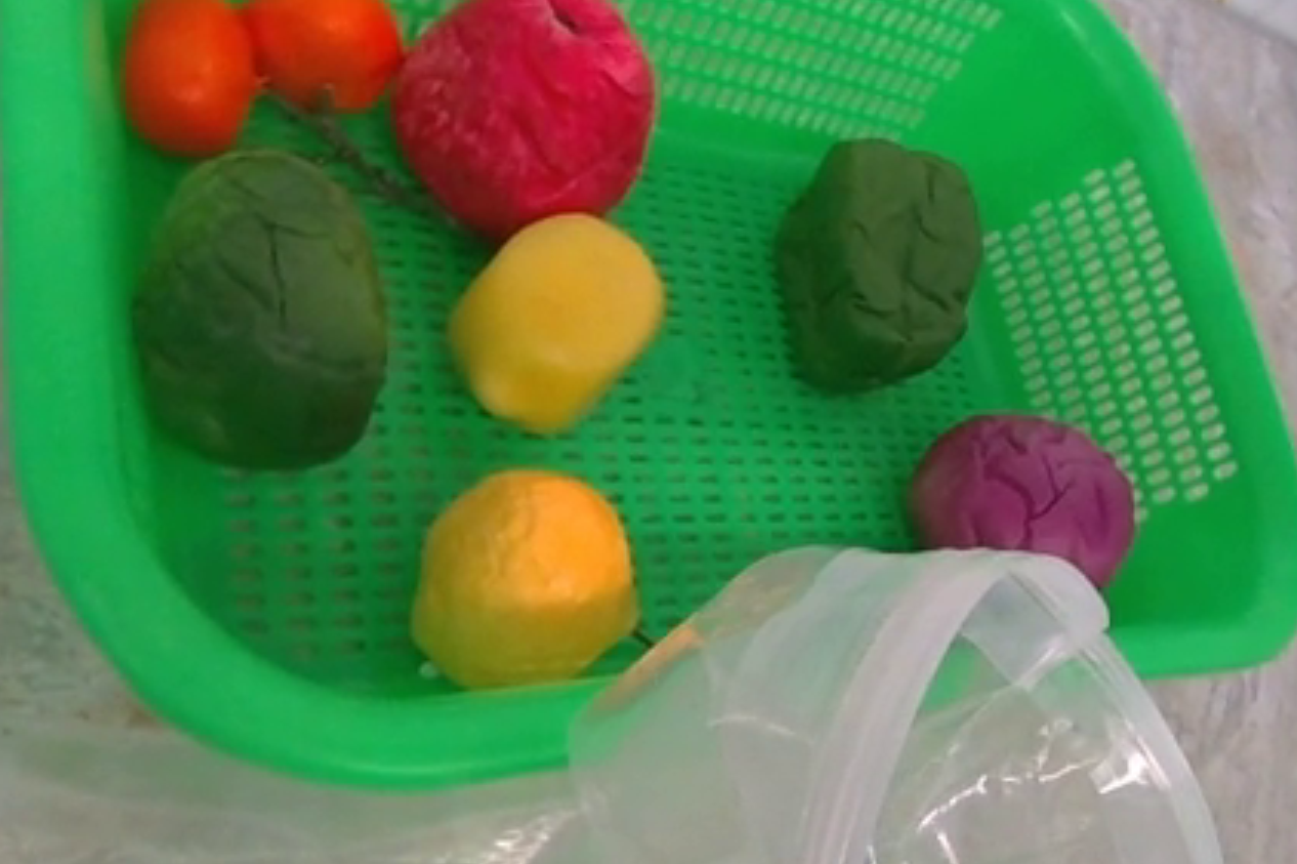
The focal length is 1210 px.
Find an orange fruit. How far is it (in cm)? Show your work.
Location: (524, 570)
Edge pixels: (422, 579), (631, 579)
Size in pixels = 631 - 422 = 209 px
Physical size: about 5.1 cm
Depth = focal length * physical size / size in pixels = 1210 * 5.1 / 209 = 29.5 cm
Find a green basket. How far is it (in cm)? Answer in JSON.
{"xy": [809, 13], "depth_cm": 40.4}
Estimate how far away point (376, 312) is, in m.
0.285
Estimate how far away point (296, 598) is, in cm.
30.2
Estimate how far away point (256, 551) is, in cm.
29.9
